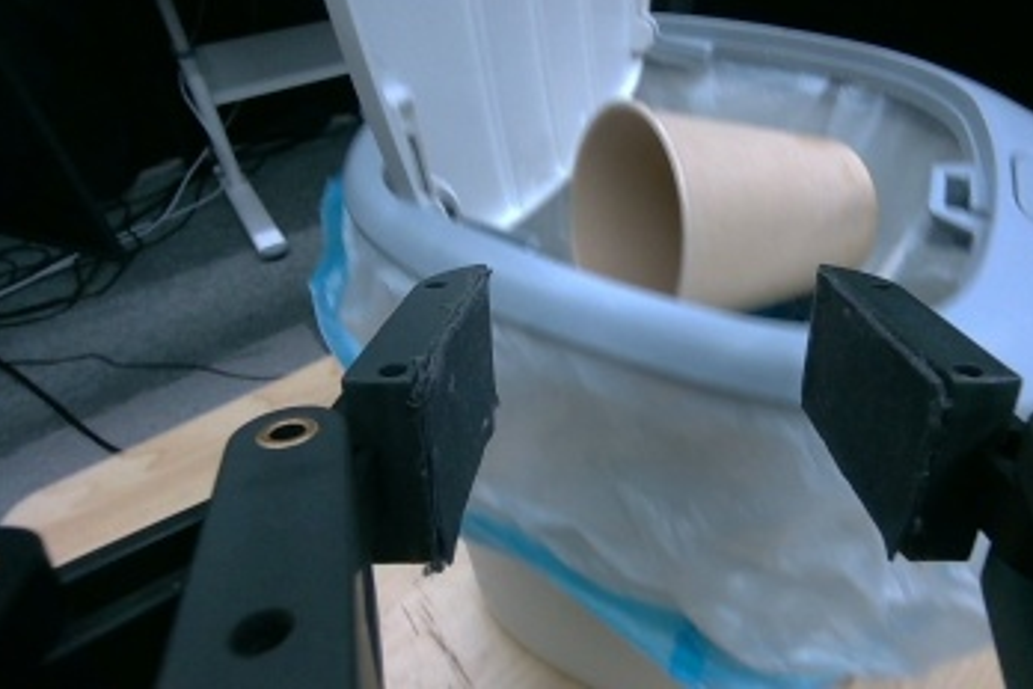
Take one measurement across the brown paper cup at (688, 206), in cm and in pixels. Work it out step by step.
Real size ≈ 10.6 cm
Edge pixels: (574, 185), (871, 242)
Apparent size = √((871 - 574)² + (242 - 185)²) = 302 px
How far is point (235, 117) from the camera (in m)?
1.904
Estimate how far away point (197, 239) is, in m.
1.673
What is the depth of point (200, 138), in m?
1.856
